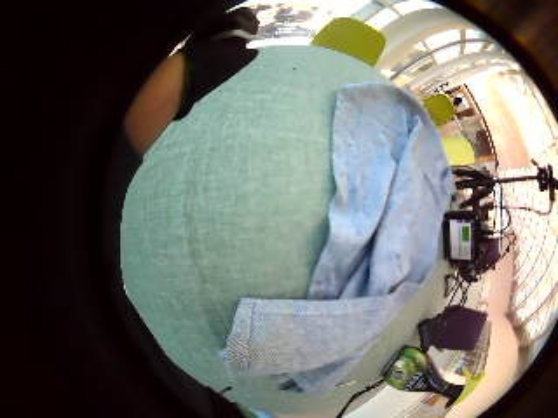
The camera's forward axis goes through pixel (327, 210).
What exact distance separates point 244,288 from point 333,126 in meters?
0.180

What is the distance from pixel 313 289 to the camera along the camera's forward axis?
0.116 m

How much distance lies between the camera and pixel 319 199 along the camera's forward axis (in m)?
0.126

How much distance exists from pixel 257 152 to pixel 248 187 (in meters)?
0.032

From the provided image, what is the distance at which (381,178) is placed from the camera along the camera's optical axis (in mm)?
155

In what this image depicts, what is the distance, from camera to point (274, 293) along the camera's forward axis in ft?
0.336

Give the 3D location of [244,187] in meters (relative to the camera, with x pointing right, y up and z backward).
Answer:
(-0.066, 0.019, -0.102)

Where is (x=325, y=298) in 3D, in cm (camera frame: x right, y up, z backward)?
(-0.2, -8.4, -12.0)

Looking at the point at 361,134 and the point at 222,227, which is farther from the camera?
the point at 361,134

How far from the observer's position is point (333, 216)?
12.8 centimetres

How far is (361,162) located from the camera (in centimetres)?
15.3

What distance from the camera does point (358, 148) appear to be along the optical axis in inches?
6.07

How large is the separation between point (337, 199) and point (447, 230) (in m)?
0.319

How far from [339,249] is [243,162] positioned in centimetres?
11.3

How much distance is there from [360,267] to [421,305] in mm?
237

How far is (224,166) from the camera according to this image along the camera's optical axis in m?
0.095

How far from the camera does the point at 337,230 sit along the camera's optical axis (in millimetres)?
124

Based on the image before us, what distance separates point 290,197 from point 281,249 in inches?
1.71

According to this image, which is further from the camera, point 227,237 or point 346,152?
point 346,152

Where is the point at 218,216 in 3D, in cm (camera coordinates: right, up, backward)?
(-8.5, -0.5, -9.1)

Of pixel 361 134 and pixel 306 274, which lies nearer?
pixel 306 274
